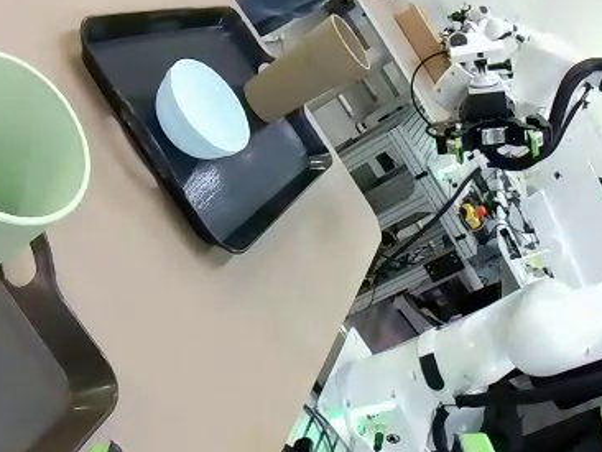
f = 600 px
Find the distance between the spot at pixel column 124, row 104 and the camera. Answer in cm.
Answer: I'd say 54.2 cm.
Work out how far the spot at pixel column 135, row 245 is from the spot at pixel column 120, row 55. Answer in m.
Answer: Just about 0.237 m.
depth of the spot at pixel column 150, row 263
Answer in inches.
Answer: About 20.2 in.
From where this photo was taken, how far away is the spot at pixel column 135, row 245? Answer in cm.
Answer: Looks like 51.0 cm.
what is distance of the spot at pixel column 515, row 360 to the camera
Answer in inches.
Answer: The spot at pixel column 515, row 360 sits about 30.9 in away.
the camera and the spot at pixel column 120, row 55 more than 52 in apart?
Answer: no
